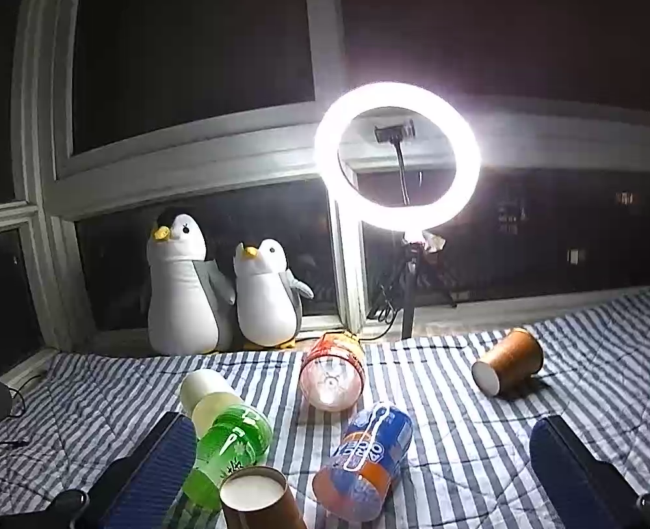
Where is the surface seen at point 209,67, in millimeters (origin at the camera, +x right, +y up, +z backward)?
(-250, 417, -755)

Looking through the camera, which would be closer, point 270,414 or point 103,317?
point 270,414

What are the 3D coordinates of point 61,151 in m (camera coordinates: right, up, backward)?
(-0.644, 0.285, -0.797)

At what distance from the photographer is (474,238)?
81.9cm

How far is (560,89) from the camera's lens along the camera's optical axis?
70.9cm

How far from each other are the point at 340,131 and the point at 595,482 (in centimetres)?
61.9

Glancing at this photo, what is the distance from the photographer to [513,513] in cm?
28.4

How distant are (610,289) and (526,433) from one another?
634 mm

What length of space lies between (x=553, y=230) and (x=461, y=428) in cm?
57.5

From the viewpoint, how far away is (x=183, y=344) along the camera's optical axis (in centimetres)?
74.2

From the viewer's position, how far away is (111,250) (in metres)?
0.90

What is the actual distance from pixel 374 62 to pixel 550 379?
0.67 metres

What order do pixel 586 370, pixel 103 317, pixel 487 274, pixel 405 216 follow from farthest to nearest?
pixel 103 317 → pixel 487 274 → pixel 405 216 → pixel 586 370

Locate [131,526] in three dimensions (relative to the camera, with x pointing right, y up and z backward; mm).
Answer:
(-45, -56, -68)

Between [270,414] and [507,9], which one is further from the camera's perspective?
[507,9]

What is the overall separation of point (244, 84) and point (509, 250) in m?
0.67

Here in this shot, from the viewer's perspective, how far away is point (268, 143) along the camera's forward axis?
2.469 feet

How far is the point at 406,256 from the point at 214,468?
51.6 centimetres

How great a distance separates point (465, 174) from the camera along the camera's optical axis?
1.934 feet

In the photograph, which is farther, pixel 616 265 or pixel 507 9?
pixel 616 265

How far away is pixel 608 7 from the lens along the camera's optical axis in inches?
25.27

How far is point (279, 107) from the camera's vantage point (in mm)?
742

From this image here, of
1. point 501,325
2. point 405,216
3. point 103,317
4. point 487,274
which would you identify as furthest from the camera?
point 103,317
